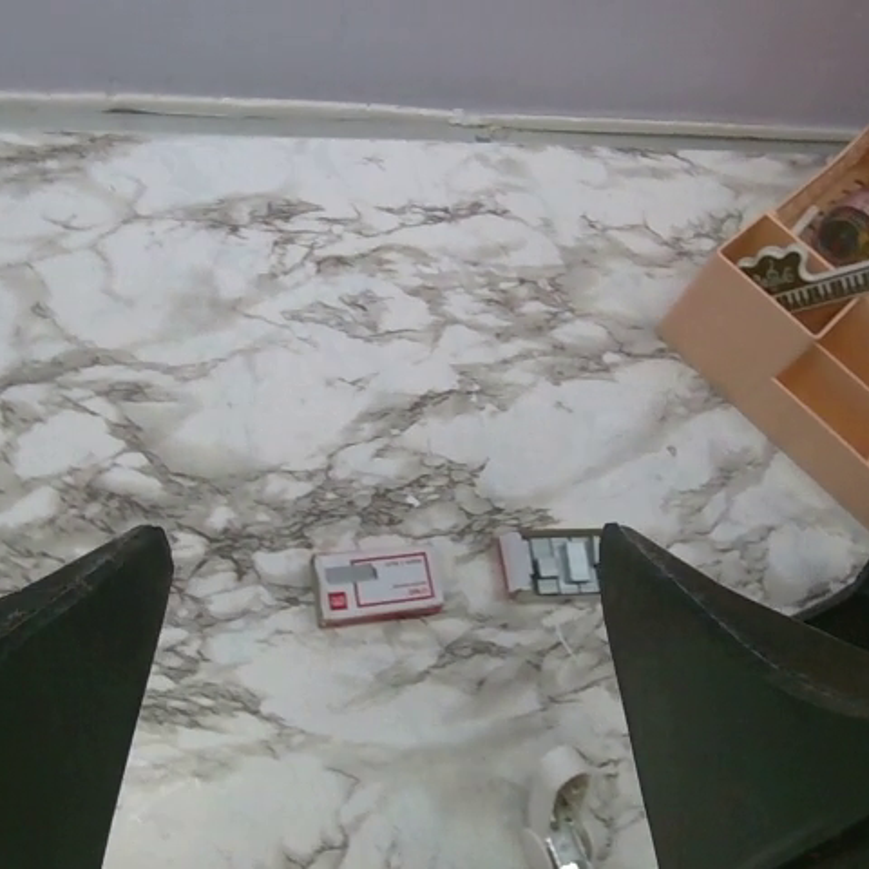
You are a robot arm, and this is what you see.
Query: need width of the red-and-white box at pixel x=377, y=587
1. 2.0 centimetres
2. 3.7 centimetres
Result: 2
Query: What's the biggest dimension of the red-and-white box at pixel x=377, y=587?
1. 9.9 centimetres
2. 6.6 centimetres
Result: 2
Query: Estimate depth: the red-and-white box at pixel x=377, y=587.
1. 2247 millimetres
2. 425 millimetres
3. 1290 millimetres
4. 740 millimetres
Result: 2
